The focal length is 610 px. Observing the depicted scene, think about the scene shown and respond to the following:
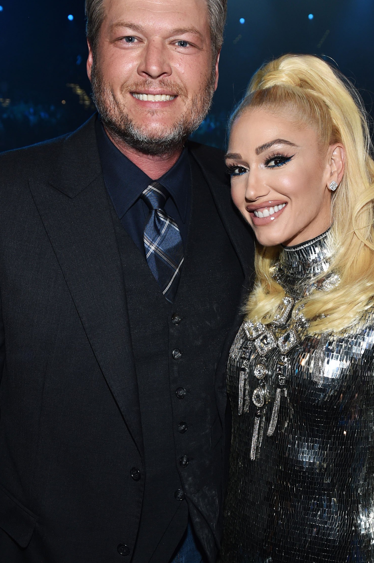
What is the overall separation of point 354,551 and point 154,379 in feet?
1.98

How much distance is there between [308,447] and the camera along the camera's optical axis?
1.36 metres

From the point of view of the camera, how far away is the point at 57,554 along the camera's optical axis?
1.34m

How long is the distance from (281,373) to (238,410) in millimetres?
169

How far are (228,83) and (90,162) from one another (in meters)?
4.50

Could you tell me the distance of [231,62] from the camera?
5427mm

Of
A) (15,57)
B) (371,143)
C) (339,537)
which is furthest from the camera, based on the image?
(15,57)

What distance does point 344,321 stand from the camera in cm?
133

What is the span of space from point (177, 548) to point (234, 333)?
55 centimetres

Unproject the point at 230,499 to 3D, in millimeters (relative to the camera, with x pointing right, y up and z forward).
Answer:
(110, -555, 1515)

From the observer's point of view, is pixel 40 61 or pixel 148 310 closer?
pixel 148 310

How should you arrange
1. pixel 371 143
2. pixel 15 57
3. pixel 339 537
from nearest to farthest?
pixel 339 537 → pixel 371 143 → pixel 15 57

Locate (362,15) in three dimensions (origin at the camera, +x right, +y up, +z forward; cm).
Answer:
(139, 210, 495)

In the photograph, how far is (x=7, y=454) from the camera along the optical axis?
1.40m

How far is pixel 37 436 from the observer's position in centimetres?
134

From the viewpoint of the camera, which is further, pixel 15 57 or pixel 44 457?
pixel 15 57

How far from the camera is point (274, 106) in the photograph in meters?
1.47

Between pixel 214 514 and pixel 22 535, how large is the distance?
1.49 ft

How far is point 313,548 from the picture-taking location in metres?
1.35

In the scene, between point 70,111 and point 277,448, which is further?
point 70,111

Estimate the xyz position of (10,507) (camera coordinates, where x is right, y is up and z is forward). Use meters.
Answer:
(-0.41, -0.52, 1.39)

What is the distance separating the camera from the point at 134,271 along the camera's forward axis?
4.63 ft

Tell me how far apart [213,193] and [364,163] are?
0.41 metres
